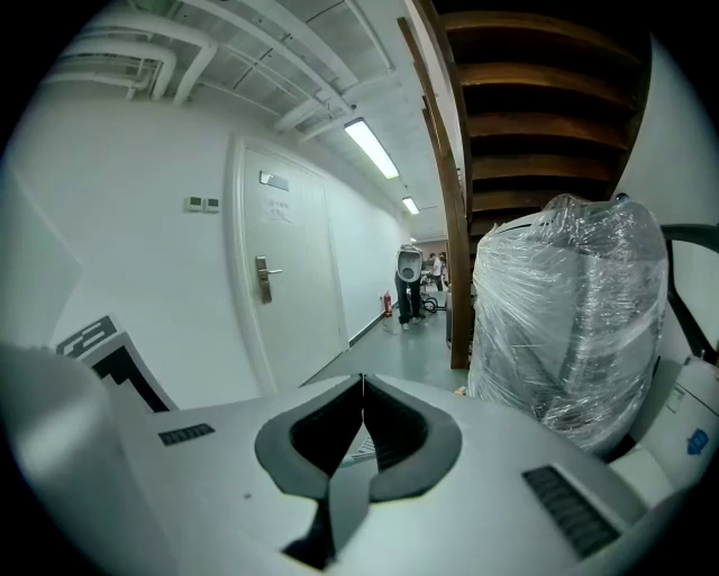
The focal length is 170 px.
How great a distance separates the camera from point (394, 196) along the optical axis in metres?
4.134

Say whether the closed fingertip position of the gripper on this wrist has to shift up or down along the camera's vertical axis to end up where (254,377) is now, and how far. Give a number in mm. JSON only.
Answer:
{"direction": "down", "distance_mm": 671}

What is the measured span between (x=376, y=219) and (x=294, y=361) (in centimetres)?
308.2

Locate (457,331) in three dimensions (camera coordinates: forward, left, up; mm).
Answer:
(1461, -925, -400)

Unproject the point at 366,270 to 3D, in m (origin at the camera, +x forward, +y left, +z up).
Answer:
(2.980, -0.106, 0.335)

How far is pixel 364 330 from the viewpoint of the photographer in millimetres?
2836

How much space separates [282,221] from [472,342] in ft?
7.584

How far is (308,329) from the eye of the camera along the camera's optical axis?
1.743 metres

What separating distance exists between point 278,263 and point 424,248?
451.3 centimetres

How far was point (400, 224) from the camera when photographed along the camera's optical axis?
201.91 inches

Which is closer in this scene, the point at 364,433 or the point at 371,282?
the point at 364,433

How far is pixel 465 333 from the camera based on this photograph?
1426 mm

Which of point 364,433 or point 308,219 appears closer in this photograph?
point 364,433

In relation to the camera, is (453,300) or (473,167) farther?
(453,300)

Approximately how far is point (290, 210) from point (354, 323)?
5.838ft

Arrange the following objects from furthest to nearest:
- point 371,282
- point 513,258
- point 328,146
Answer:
point 371,282 > point 328,146 > point 513,258

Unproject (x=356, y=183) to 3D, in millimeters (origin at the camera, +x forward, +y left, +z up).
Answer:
(2767, 75, 1908)

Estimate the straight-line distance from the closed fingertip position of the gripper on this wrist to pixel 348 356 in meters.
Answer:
2.244

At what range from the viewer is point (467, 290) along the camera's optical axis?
136.7 cm

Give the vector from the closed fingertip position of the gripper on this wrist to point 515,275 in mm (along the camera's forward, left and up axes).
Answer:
(311, -486, 98)

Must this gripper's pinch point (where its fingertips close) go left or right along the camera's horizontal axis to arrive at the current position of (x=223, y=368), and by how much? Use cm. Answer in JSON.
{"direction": "left", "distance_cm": 99.2}

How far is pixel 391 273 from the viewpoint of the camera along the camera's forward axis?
4.126 meters

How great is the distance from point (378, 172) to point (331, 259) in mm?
2246

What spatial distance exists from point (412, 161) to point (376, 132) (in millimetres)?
1076

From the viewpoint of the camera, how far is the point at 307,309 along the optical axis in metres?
1.740

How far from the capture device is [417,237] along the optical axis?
494.5cm

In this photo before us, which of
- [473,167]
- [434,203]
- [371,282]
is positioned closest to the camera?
[473,167]
